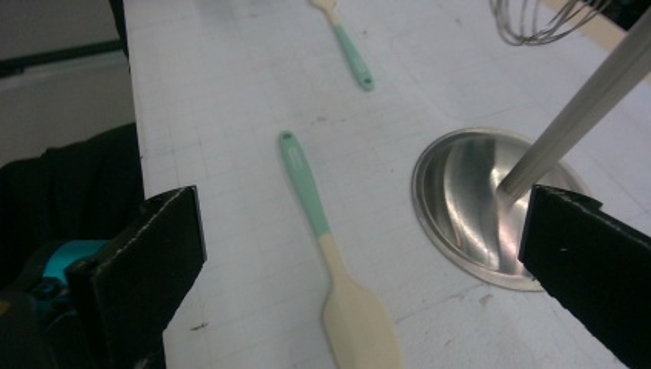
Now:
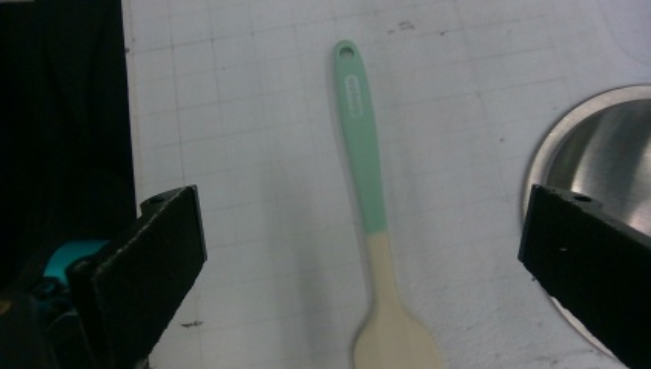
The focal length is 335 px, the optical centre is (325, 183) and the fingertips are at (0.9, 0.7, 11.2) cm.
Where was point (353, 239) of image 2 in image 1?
[310, 244]
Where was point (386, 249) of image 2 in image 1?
[332, 245]
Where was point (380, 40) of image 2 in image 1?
[306, 129]
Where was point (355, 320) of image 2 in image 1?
[320, 297]
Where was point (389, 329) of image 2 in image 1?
[345, 299]
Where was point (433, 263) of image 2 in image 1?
[366, 249]
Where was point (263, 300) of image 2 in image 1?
[252, 298]
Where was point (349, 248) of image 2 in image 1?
[307, 250]
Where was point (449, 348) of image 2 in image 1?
[390, 303]
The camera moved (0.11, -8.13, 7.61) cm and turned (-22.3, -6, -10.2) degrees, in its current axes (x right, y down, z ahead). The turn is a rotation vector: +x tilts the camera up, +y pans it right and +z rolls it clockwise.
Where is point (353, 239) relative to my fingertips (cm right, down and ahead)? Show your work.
Same point in image 1: (310, 244)
Lens distortion: small
Corrected for the turn = (310, 244) rotated by (22.3, 6, 10.2) degrees = (347, 112)
Disparity in y = 112 - 239 = -127 px
Pixels from centre = 112 - 183 = -71 px
Depth = (focal length · move down - pixels from centre · move ahead) / disparity = (335 · (-8.13) - (-71) · 7.61) / (-127) = (-2723.55 - (-540.31)) / (-127) = -2183.24 / (-127) = 17.2 cm
Right of the camera = (x - centre x) · depth / focal length = (353 - 325) · 17.2 / 335 = 1.4 cm
Down from the camera = (y - centre y) · depth / focal length = (239 - 183) · 17.2 / 335 = 2.9 cm
From the fingertips = (right, down, depth) - fingertips = (1.4, 2.9, 17.2) - (0.9, 0.7, 11.2) = (0.5, 2.2, 6.0) cm
Would closing now pinch that exact spot? no
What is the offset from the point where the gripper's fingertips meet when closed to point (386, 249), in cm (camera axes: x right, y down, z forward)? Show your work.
Same point in image 1: (332, 245)
Lens distortion: small
Corrected for the turn = (332, 245) rotated by (22.3, 6, 10.2) degrees = (368, 117)
Disparity in y = 117 - 249 = -132 px
Pixels from centre = 117 - 183 = -66 px
Depth = (focal length · move down - pixels from centre · move ahead) / disparity = (335 · (-8.13) - (-66) · 7.61) / (-132) = (-2723.55 - (-502.26)) / (-132) = -2221.29 / (-132) = 16.8 cm
Right of the camera = (x - centre x) · depth / focal length = (386 - 325) · 16.8 / 335 = 3.1 cm
Down from the camera = (y - centre y) · depth / focal length = (249 - 183) · 16.8 / 335 = 3.3 cm
From the fingertips = (right, down, depth) - fingertips = (3.1, 3.3, 16.8) - (0.9, 0.7, 11.2) = (2.2, 2.6, 5.6) cm
Would closing now pinch that exact spot? no
